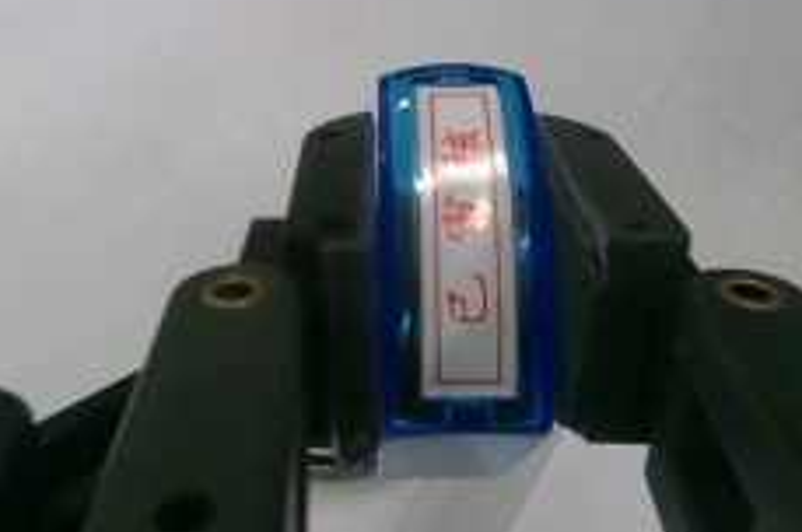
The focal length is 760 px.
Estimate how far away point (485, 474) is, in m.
0.116
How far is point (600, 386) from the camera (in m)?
0.091
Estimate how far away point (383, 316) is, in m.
0.098
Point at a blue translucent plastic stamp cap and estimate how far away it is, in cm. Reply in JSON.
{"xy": [464, 190], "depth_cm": 10.0}
